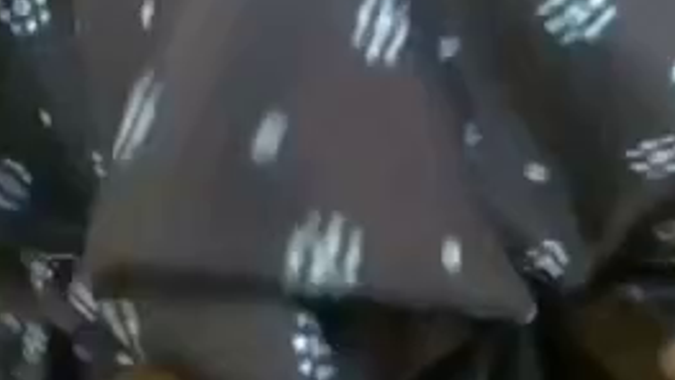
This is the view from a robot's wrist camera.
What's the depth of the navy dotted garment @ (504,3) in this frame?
Roughly 3.3 in from the viewpoint.
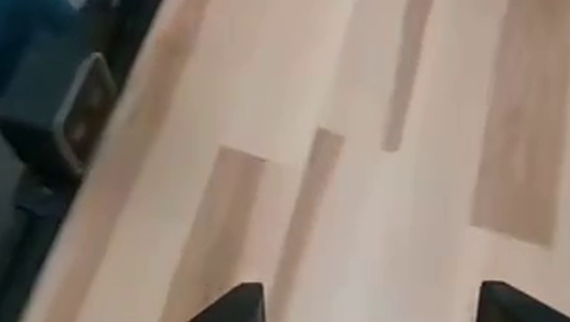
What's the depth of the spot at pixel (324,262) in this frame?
Roughly 11.4 in from the viewpoint.
